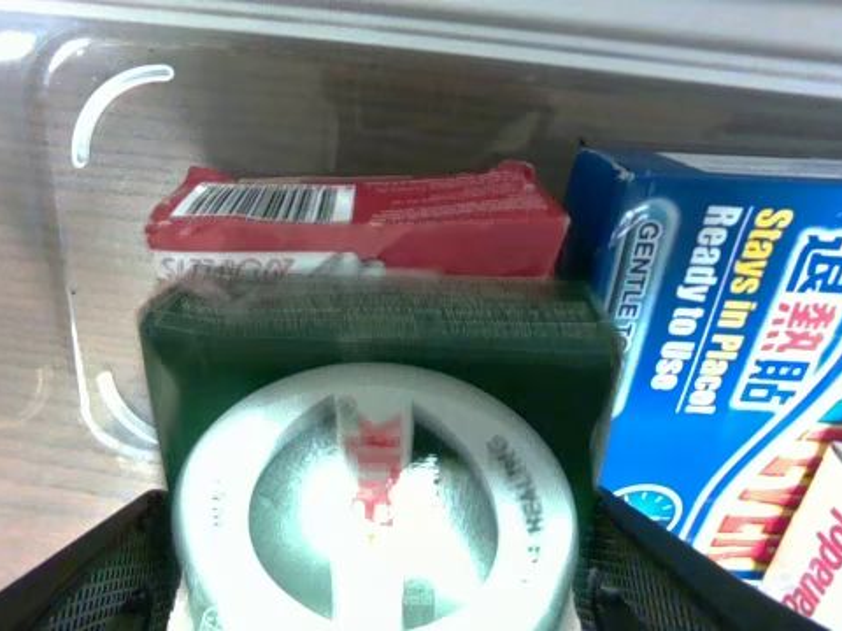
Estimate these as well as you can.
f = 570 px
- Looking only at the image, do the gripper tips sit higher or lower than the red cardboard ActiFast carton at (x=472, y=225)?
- Lower
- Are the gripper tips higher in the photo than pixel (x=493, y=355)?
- No
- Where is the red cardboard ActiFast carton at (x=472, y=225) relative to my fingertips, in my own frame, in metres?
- Right by 0.018 m, up by 0.046 m and forward by 0.015 m
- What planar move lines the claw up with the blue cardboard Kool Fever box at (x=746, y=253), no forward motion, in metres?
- Right by 0.064 m and up by 0.041 m
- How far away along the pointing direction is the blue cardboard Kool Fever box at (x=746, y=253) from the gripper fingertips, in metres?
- 0.017 m
